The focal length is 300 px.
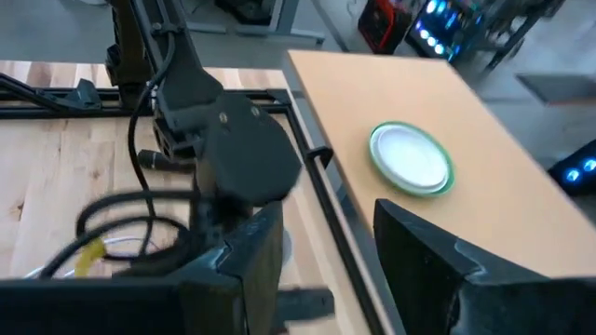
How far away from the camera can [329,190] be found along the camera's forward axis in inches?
27.39

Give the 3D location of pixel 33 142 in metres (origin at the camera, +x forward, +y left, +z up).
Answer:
(0.585, 0.517, 0.047)

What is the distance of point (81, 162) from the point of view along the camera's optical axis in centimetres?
58.8

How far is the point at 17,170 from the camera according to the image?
54.5cm

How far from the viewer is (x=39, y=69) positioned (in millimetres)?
695

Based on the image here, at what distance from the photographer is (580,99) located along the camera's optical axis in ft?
11.692

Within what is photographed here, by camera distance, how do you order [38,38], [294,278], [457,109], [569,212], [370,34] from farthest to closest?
1. [370,34]
2. [38,38]
3. [457,109]
4. [569,212]
5. [294,278]

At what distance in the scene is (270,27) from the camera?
8.709 feet

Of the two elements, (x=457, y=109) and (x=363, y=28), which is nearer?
(x=457, y=109)

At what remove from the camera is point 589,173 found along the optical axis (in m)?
2.199

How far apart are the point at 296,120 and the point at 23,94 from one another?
22.61 inches

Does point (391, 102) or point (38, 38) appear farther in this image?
point (38, 38)

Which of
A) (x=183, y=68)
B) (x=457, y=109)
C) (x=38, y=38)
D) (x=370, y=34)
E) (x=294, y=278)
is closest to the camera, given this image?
(x=183, y=68)

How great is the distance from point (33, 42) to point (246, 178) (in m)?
2.516

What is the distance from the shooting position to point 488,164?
0.957 metres

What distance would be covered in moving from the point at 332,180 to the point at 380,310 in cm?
30.3

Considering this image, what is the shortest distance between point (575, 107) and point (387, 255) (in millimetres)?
4611

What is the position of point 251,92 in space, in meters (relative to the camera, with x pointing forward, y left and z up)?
(0.822, 0.122, 0.203)

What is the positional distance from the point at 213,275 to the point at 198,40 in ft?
8.665

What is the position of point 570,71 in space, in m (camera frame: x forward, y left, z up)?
(4.058, -3.735, 1.302)

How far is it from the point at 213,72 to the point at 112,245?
542 millimetres

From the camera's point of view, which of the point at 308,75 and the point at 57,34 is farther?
the point at 57,34

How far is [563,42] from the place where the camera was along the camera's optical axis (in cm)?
459.4
